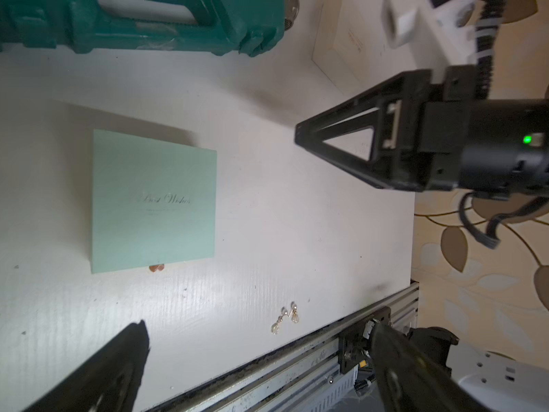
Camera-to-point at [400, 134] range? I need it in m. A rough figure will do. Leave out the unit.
0.17
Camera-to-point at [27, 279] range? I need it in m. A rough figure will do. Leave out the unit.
0.15
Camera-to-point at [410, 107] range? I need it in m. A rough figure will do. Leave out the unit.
0.16
